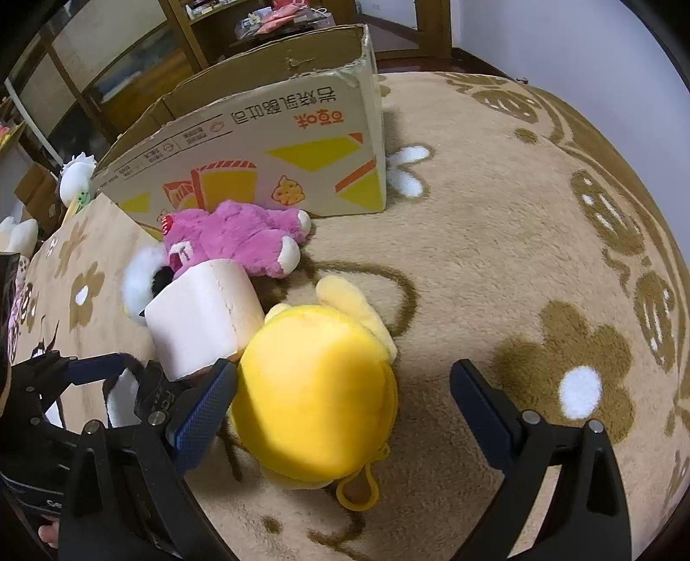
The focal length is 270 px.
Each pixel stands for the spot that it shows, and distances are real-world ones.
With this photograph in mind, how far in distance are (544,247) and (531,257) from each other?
0.59 inches

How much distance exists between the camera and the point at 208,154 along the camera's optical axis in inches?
5.29

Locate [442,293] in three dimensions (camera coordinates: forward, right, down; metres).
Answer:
(0.148, 0.057, 0.004)

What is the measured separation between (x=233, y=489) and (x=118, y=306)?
220 millimetres

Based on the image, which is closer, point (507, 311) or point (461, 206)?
point (507, 311)

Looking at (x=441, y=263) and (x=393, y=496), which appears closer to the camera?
(x=393, y=496)

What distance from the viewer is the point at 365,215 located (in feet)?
0.61

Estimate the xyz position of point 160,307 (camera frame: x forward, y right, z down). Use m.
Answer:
(0.126, -0.105, 0.012)

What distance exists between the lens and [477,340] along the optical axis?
133 millimetres

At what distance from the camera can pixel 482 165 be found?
7.08 inches

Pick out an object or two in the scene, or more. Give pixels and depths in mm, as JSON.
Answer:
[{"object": "box", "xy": [267, 156], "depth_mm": 139}, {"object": "block", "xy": [205, 319], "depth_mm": 116}, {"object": "beige patterned rug", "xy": [495, 268], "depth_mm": 147}, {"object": "bear", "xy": [242, 237], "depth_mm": 143}, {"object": "yellow plush", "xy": [315, 397], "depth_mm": 100}]

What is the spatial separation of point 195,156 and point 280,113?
6.6 centimetres

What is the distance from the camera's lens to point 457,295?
0.476ft

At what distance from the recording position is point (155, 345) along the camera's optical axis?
0.434 feet

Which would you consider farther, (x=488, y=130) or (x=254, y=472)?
(x=488, y=130)

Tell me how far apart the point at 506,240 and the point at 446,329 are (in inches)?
3.04

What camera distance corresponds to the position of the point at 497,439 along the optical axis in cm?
6.3

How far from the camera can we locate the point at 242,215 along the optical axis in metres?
0.15
